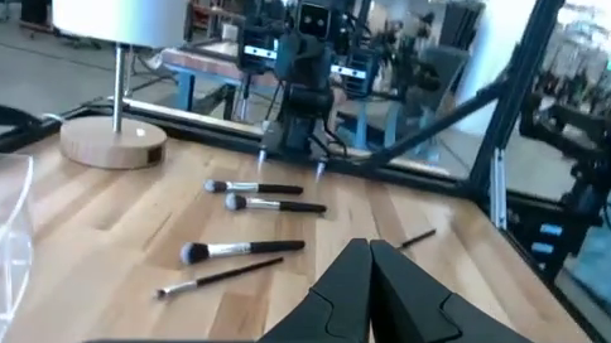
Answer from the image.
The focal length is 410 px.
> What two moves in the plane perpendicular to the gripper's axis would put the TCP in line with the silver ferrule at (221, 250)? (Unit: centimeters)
The gripper should go 13.6 centimeters left and 15.6 centimeters down.
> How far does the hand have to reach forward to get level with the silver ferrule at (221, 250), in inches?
11.7 inches.
